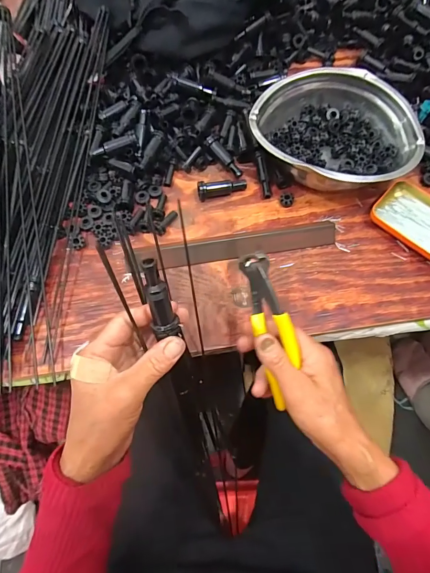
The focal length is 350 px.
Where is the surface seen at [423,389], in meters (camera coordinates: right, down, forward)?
(0.645, 0.321, 1.093)

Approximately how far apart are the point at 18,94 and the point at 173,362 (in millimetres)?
433

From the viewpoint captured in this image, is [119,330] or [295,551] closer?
[119,330]

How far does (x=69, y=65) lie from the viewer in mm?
516

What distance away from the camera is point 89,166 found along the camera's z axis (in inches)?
18.93

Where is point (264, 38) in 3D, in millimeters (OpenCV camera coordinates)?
(80, -400, 569)

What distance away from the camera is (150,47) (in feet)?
1.701

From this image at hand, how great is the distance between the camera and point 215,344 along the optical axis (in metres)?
0.409

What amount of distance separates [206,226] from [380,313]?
24.0cm

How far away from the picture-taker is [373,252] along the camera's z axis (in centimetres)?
45.1

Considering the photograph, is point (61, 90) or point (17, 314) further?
point (61, 90)

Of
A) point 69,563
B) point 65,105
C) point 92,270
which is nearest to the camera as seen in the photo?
point 69,563

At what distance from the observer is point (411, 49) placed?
54.6 cm

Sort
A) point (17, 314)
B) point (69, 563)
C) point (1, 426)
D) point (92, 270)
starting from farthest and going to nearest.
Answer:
point (1, 426) → point (92, 270) → point (17, 314) → point (69, 563)

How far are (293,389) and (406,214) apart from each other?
1.005 feet

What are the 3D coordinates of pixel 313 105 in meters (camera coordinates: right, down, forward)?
(0.143, -0.265, 0.514)

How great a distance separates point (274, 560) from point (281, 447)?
128mm

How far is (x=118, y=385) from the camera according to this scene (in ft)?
0.896

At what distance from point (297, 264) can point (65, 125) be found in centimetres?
36.9

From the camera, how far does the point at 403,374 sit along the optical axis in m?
1.099

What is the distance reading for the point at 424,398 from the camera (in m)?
1.094

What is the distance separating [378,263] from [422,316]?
0.081 metres

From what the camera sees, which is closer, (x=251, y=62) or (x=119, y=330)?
(x=119, y=330)
